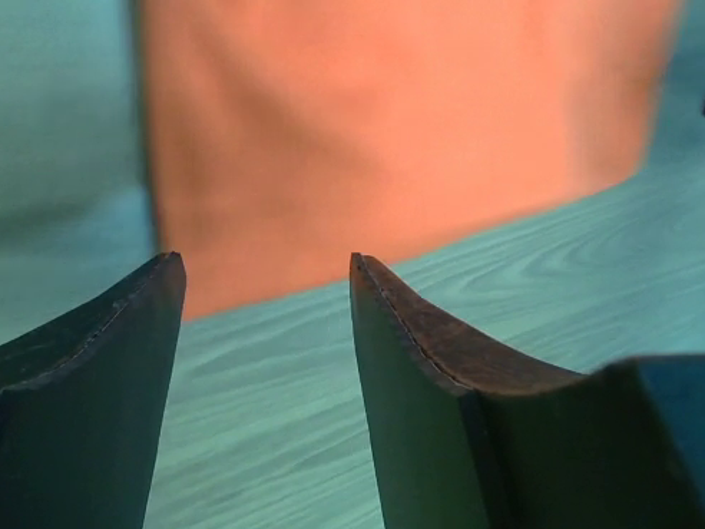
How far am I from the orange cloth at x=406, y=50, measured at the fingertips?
9.9 cm
